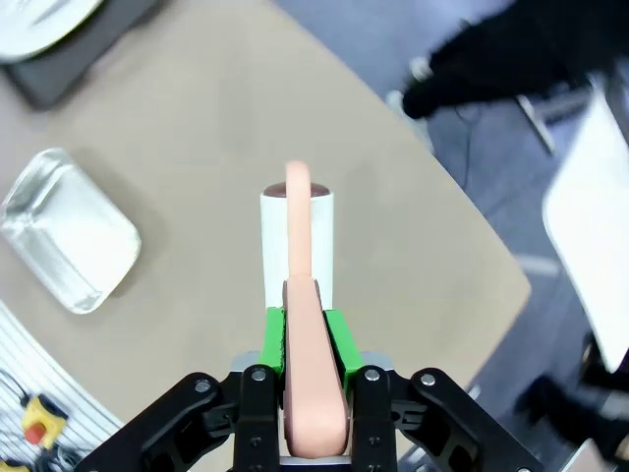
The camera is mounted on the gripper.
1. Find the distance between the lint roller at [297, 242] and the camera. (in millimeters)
About 171 millimeters.
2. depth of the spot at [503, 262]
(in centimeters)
About 53.5 centimeters.
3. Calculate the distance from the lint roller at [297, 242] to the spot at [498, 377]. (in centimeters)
About 181.1 centimeters.
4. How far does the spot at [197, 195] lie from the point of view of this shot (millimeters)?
About 429 millimeters.
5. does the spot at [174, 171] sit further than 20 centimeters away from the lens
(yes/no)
Yes.
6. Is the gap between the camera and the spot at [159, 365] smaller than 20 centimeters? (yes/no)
No.
